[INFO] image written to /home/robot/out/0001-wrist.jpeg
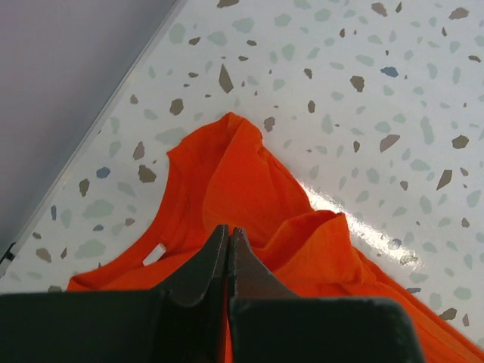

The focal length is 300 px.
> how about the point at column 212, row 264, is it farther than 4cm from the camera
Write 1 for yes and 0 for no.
1
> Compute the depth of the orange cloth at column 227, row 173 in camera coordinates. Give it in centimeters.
About 30.4cm.
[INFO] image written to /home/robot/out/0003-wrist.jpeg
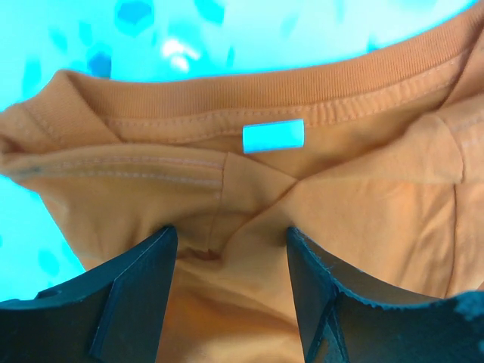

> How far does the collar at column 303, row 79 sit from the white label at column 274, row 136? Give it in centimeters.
About 2.8cm.
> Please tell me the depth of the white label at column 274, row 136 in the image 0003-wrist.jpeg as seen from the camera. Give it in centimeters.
About 13.1cm.
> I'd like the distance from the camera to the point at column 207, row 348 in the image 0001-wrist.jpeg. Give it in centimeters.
About 5.7cm.
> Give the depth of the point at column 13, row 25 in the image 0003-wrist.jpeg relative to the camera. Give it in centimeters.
About 11.5cm.
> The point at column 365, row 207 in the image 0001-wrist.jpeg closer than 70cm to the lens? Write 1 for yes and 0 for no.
1
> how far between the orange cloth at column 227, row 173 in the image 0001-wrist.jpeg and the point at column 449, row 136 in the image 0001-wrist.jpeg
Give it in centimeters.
About 25.0cm.
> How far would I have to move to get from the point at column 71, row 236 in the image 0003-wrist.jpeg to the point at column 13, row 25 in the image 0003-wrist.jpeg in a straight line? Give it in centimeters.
About 9.1cm.
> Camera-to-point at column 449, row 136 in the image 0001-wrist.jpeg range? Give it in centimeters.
About 32.4cm.
